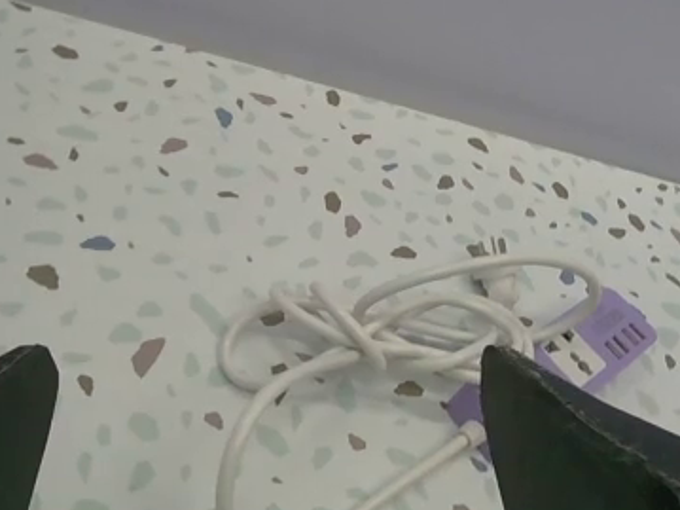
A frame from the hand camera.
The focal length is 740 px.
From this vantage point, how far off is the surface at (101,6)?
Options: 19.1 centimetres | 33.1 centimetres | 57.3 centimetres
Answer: 57.3 centimetres
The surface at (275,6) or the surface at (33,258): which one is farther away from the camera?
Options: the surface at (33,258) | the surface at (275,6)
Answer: the surface at (275,6)
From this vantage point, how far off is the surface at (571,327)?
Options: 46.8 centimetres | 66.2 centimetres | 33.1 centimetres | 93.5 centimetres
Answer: 46.8 centimetres
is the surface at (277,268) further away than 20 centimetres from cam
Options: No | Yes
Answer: Yes
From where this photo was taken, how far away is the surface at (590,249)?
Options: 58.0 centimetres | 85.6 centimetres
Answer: 58.0 centimetres
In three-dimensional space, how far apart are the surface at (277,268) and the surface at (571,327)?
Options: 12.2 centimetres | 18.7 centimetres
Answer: 18.7 centimetres
